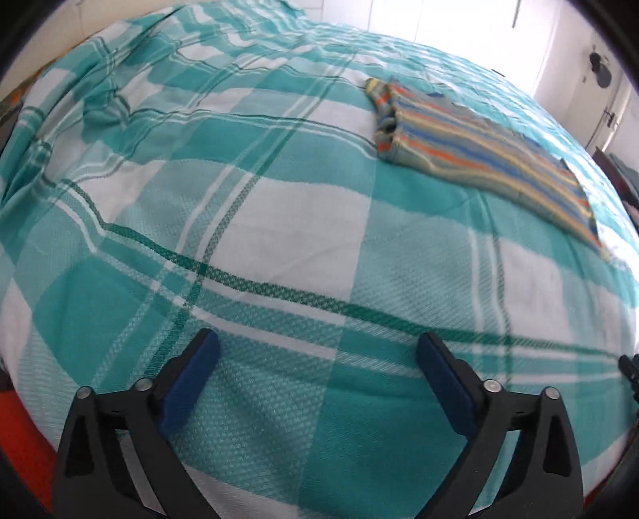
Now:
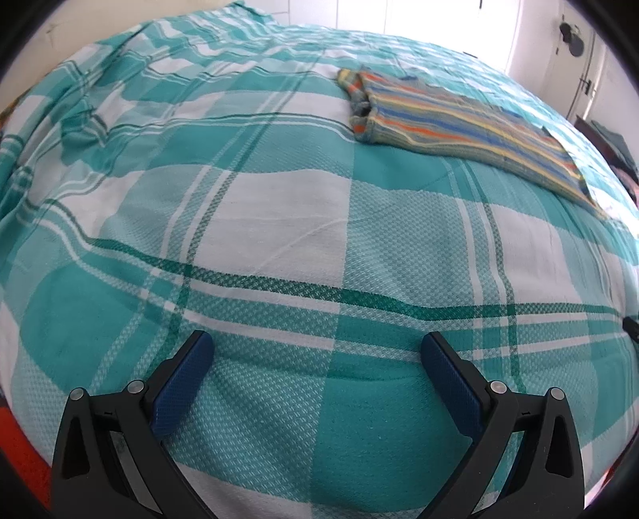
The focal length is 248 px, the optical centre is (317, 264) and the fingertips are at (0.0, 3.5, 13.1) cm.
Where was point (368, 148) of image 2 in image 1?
[390, 168]
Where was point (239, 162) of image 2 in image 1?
[262, 166]
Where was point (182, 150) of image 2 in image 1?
[205, 145]
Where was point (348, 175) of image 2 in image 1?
[367, 193]
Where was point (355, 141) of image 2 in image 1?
[377, 158]
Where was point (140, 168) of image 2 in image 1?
[162, 158]
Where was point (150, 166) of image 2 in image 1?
[172, 157]
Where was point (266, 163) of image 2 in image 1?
[288, 172]
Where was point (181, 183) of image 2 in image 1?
[203, 180]
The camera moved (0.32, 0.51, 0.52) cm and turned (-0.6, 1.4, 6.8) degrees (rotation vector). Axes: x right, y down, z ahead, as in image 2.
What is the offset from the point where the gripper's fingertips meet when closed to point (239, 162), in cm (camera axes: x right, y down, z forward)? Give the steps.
Same point in image 1: (262, 166)
Lens distortion: too large to triangulate
Estimated depth: about 15.4 cm
Right of the camera: about -5.4 cm
Down from the camera: about -7.0 cm
From the fingertips = (right, down, depth) - fingertips = (-5.4, -7.0, 15.4) - (0.0, 3.5, 13.1) = (-5.4, -10.5, 2.3) cm
Between the fingers? no
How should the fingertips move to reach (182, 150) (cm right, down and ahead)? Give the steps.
Same point in image 1: (205, 145)
Lens distortion: too large to triangulate
Estimated depth: about 17.0 cm
Right of the camera: about -11.4 cm
Down from the camera: about -9.6 cm
From the fingertips = (right, down, depth) - fingertips = (-11.4, -9.6, 17.0) - (0.0, 3.5, 13.1) = (-11.4, -13.1, 3.9) cm
Between the fingers? no
